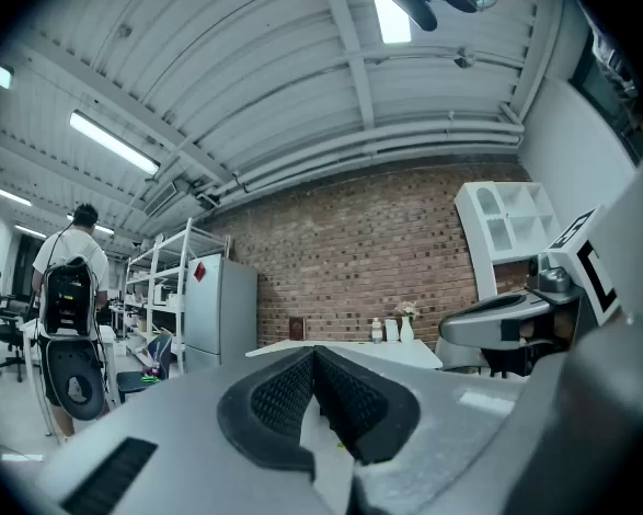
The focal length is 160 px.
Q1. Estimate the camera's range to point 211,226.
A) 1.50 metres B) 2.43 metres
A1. B

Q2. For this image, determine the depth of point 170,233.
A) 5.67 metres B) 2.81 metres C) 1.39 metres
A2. B

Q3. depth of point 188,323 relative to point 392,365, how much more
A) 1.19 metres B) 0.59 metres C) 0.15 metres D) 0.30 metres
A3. A

